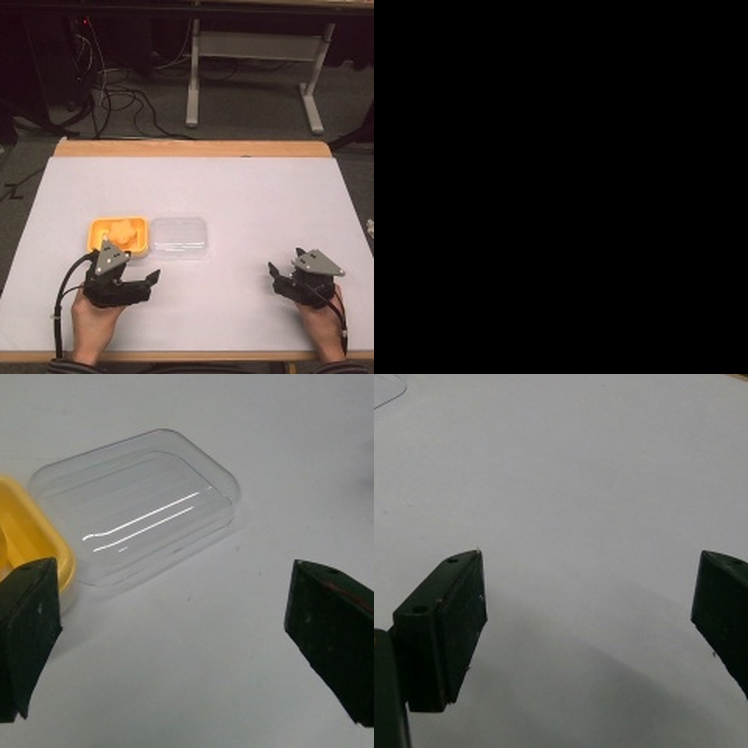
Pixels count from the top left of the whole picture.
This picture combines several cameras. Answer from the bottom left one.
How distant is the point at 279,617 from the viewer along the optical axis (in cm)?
29.6

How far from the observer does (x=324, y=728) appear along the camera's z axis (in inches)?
9.84

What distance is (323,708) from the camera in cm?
25.8

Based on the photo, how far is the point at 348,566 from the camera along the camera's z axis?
13.42 inches

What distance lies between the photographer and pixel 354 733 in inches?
9.94
